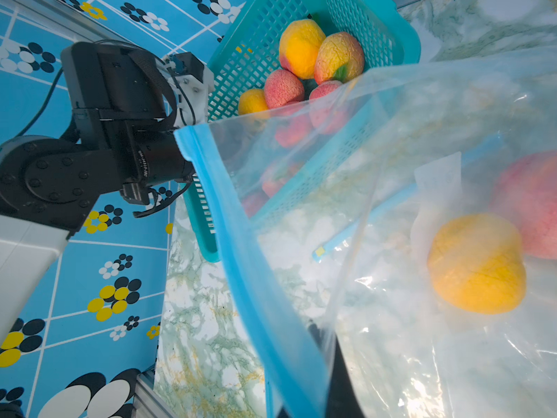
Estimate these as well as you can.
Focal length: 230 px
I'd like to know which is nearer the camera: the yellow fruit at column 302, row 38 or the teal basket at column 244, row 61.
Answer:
The yellow fruit is nearer.
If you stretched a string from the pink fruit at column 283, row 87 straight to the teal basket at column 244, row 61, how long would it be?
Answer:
Straight line: 0.103 meters.
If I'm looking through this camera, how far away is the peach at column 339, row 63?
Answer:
Its depth is about 0.301 meters.
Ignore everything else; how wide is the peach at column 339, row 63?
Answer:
Around 0.062 meters, I'd say.
